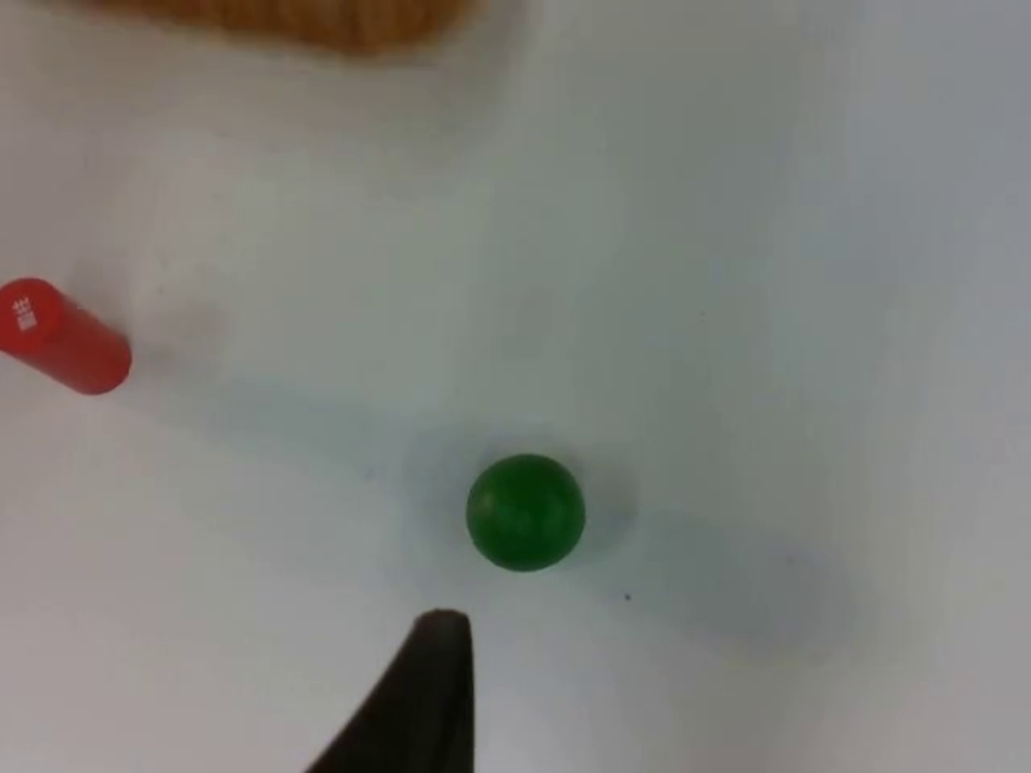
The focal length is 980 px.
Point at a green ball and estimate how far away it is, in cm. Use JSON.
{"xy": [527, 512], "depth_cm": 34.9}
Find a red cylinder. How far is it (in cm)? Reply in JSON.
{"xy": [63, 338], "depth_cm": 35.8}
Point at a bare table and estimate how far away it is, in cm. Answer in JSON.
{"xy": [774, 242], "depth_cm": 41.4}
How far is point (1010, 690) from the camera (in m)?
0.365
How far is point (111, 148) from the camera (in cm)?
43.4
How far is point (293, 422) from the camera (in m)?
0.399
